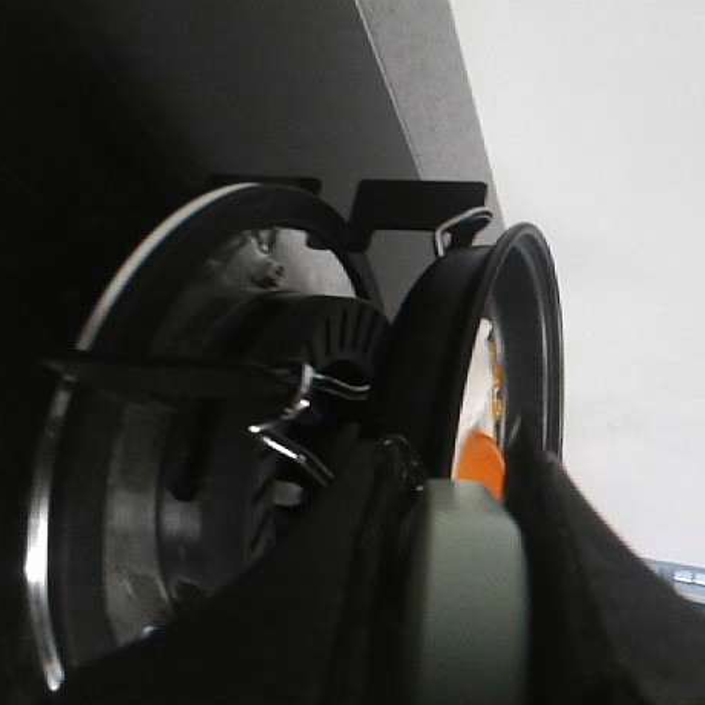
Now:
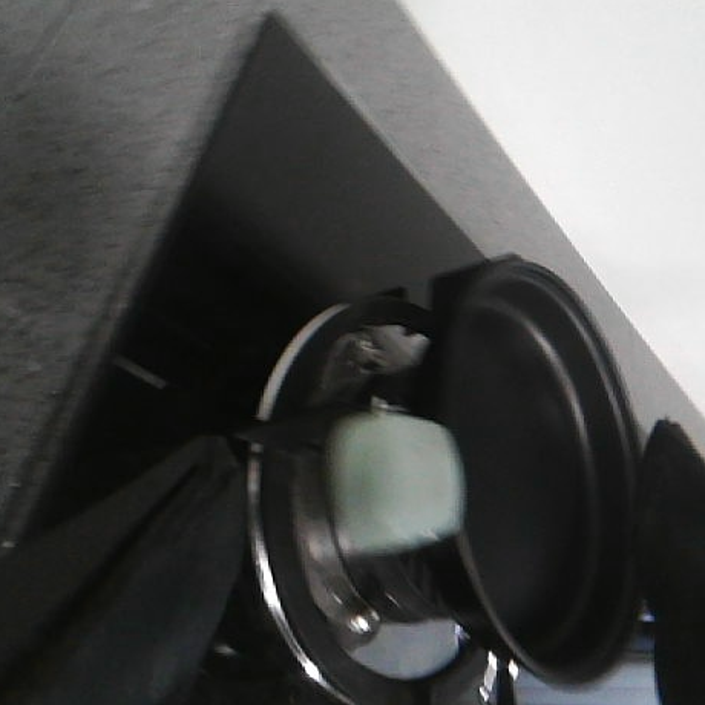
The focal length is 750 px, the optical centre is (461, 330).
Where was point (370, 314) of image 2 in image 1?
[276, 209]
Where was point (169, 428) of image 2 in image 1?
out of view
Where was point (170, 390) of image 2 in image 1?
out of view
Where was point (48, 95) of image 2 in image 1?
out of view
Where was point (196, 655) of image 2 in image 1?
on the gripper
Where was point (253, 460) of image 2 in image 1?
[62, 391]
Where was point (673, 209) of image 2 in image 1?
[614, 175]
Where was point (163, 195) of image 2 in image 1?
out of view
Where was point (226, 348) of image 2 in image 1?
[53, 205]
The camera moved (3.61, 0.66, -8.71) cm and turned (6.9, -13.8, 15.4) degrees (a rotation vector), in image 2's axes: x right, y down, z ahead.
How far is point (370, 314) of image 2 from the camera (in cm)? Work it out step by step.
Same point in image 1: (276, 209)
Lens distortion: small
With the camera's turn undone = (276, 209) rotated by (-6.9, 13.8, -15.4) degrees = (447, 330)
Shift in x = 447 - 370 = 77 px
Pixels from centre = 447 - 461 = -14 px
Depth = (focal length · move right - pixels from centre · move ahead) / shift = (750 · 3.61 - (-14) · (-8.71)) / 77 = (2707.5 - 121.94) / 77 = 2585.56 / 77 = 33.6 cm
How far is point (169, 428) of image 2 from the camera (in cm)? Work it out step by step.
Same point in image 1: out of view, so can't triangulate
Estimated depth ≈ 25.2 cm
